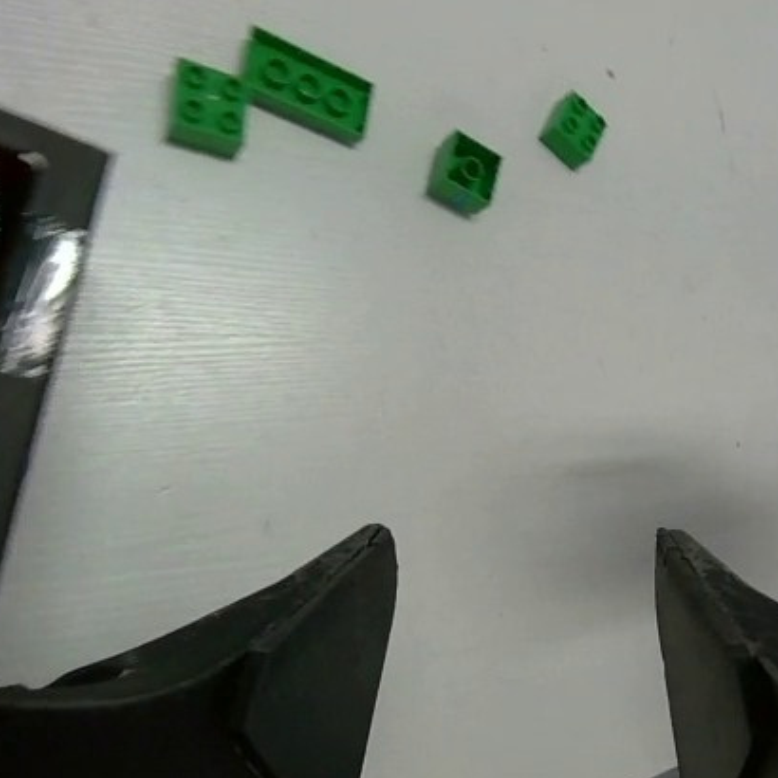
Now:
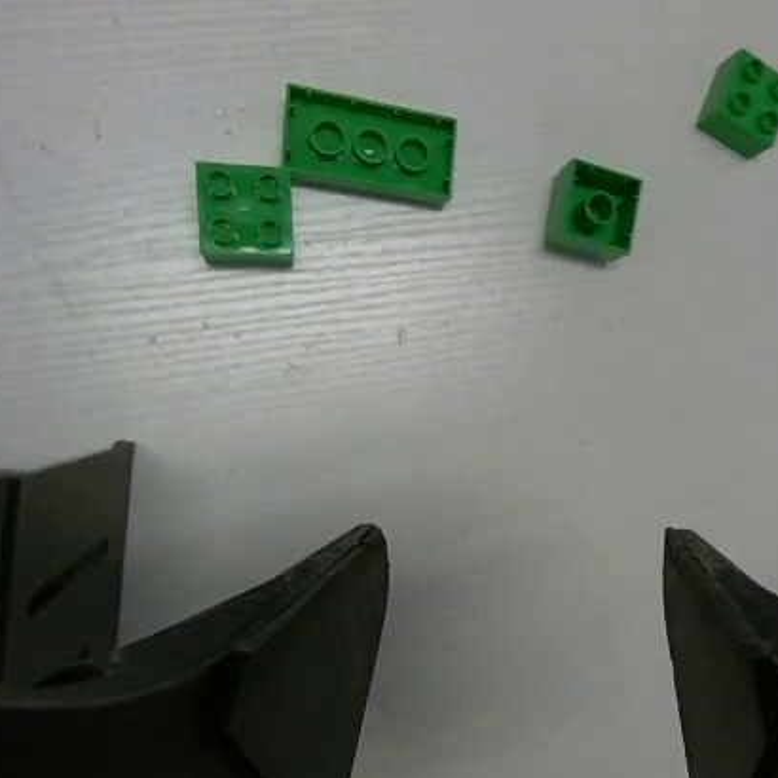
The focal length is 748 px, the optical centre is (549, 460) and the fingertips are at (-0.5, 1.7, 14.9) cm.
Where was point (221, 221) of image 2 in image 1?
[192, 102]
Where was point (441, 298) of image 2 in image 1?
[347, 213]
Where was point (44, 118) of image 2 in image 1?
out of view
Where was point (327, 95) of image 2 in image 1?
[280, 41]
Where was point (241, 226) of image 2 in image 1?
[208, 111]
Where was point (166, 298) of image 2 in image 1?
[130, 156]
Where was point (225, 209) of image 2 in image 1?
[197, 94]
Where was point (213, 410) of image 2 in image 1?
[154, 255]
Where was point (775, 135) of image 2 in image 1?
[592, 154]
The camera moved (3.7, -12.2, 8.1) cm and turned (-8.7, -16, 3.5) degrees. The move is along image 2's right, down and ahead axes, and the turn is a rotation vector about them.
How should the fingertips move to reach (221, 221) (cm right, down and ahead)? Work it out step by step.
Match in image 1: (192, 102)
Lens distortion: small
With the camera's turn undone = (192, 102) rotated by (8.7, 16, -3.5) degrees = (382, 10)
Parallax in y = 10 - 221 = -211 px
Pixels from centre = 10 - 460 = -450 px
Depth = (focal length × move down - pixels from centre × move ahead) / parallax = (748 × (-12.2) - (-450) × 8.1) / (-211) = (-9125.6 - (-3645)) / (-211) = -5480.6 / (-211) = 26.0 cm
Right of the camera = (x - centre x) × depth / focal length = (221 - 549) × 26.0 / 748 = -11.4 cm
Down from the camera = (y - centre y) × depth / focal length = (221 - 460) × 26.0 / 748 = -8.3 cm
From the fingertips = (right, down, depth) - fingertips = (-11.4, -8.3, 26.0) - (-0.5, 1.7, 14.9) = (-10.9, -10.0, 11.1) cm
Would closing now pinch that exact spot? no
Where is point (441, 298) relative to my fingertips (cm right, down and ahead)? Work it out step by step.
Match in image 1: (347, 213)
Lens distortion: small
With the camera's turn undone = (347, 213) rotated by (8.7, 16, -3.5) degrees = (537, 99)
Parallax in y = 99 - 298 = -199 px
Pixels from centre = 99 - 460 = -361 px
Depth = (focal length × move down - pixels from centre × move ahead) / parallax = (748 × (-12.2) - (-361) × 8.1) / (-199) = (-9125.6 - (-2924.1)) / (-199) = -6201.5 / (-199) = 31.2 cm
Right of the camera = (x - centre x) × depth / focal length = (441 - 549) × 31.2 / 748 = -4.5 cm
Down from the camera = (y - centre y) × depth / focal length = (298 - 460) × 31.2 / 748 = -6.8 cm
From the fingertips = (right, down, depth) - fingertips = (-4.5, -6.8, 31.2) - (-0.5, 1.7, 14.9) = (-4.0, -8.5, 16.3) cm
Would closing now pinch that exact spot? no
